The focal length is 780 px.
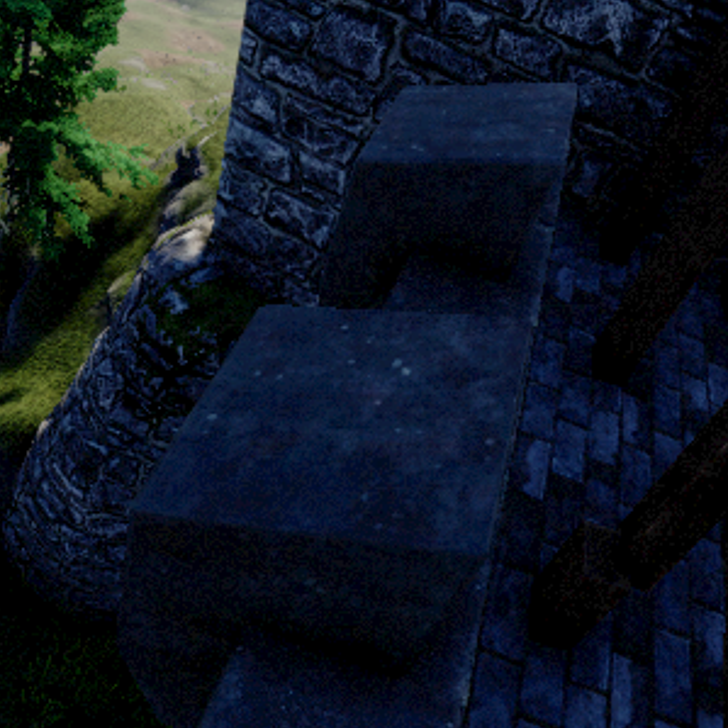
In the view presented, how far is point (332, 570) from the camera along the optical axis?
2800 mm

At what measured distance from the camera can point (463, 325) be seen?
139 inches

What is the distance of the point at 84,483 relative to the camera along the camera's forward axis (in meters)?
12.8

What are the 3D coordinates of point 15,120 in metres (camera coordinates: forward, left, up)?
(15.84, 6.73, 4.73)

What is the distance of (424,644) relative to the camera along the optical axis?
299 centimetres

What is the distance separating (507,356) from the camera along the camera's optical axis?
10.8 ft

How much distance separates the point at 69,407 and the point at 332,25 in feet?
24.6

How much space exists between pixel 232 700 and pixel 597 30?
6906 mm

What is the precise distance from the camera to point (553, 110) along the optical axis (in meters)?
5.33

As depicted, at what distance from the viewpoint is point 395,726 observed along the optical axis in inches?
120

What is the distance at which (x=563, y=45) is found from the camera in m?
7.64

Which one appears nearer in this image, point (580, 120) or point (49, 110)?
point (580, 120)

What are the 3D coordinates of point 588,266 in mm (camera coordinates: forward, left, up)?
(7900, -2325, 992)

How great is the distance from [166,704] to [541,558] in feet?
8.26

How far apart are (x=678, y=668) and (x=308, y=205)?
6.94 meters

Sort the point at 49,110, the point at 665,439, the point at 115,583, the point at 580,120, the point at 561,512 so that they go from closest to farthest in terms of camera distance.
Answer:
the point at 561,512
the point at 665,439
the point at 580,120
the point at 115,583
the point at 49,110

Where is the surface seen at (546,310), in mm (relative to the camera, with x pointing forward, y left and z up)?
(7190, -1726, 492)

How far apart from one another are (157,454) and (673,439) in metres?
8.07

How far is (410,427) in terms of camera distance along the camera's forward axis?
119 inches

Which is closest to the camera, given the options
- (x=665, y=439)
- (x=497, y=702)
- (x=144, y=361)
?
(x=497, y=702)

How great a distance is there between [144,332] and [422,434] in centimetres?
878

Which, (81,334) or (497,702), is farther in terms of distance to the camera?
(81,334)

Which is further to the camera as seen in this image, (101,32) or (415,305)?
(101,32)
